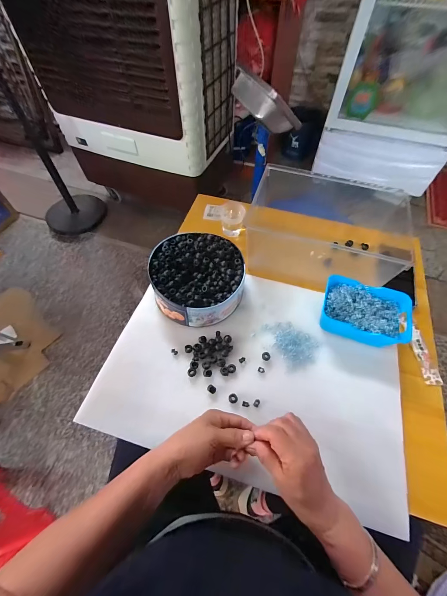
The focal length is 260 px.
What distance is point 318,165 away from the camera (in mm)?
1407

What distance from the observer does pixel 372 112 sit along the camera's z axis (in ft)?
4.017

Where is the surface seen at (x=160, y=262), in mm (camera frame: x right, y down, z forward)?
(-125, -70, 514)

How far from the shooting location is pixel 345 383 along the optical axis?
45.0 centimetres

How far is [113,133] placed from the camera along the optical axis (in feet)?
3.661

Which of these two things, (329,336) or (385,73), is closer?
(329,336)

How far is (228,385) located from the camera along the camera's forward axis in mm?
452

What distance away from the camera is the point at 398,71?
111.9 cm

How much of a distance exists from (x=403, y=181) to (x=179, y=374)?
1.555m

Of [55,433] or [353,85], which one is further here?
[353,85]

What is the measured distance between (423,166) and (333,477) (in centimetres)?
151.4

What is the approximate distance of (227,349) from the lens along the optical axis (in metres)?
0.481

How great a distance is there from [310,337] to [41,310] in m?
1.134

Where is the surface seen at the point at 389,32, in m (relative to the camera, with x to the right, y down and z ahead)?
(0.673, -1.076, 1.040)

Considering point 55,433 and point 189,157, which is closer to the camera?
point 55,433

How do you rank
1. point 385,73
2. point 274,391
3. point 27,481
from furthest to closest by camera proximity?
1. point 385,73
2. point 27,481
3. point 274,391

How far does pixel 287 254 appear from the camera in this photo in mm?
600

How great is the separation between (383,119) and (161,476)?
5.406ft

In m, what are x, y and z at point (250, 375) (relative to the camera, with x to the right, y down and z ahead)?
(0.048, 0.140, 0.461)

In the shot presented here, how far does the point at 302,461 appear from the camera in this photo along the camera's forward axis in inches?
11.68

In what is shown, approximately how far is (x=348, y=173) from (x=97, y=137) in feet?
4.195

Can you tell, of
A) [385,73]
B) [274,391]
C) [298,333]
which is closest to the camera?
[274,391]

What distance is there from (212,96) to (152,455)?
1128 mm
